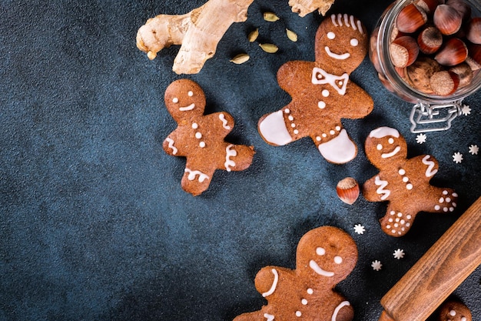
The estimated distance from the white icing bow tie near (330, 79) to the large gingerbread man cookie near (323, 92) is 1.1 cm.
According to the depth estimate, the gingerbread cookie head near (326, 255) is 56.4 cm from the camera.
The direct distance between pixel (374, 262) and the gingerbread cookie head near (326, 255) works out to 4.3 cm.
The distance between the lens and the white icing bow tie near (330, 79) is 56.1 cm.
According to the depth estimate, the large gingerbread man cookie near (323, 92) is 56.2 cm from the camera.
